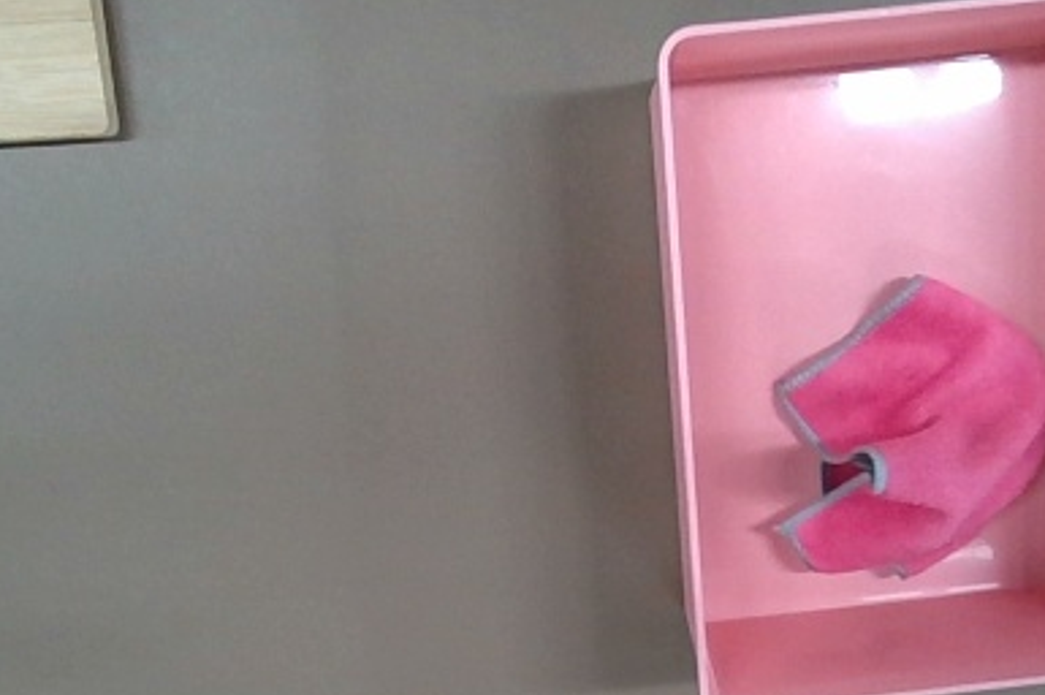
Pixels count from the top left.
Query: The crimson-pink cloth at [926, 414] would linger in the frame longest under a pan in which direction, left or right?
Result: right
Query: With the gripper at the image centre, which of its sides is more likely to bump the crimson-pink cloth at [926, 414], right or left?
Result: right
